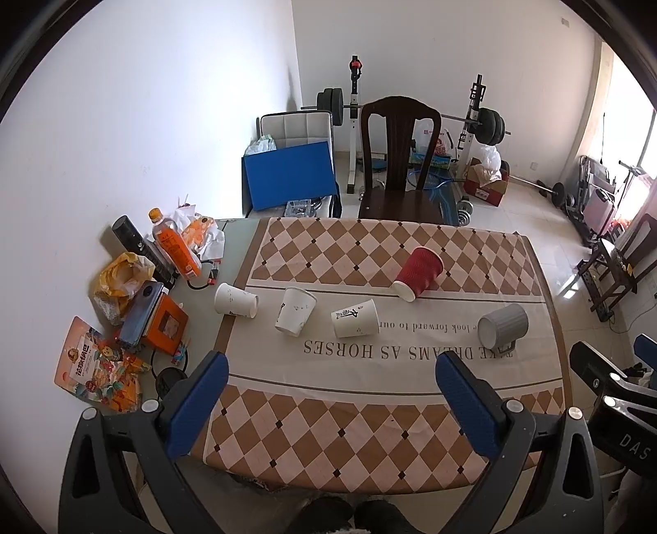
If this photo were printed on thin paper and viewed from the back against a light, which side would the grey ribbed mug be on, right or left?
Left.

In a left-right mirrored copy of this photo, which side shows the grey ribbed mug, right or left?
Left.

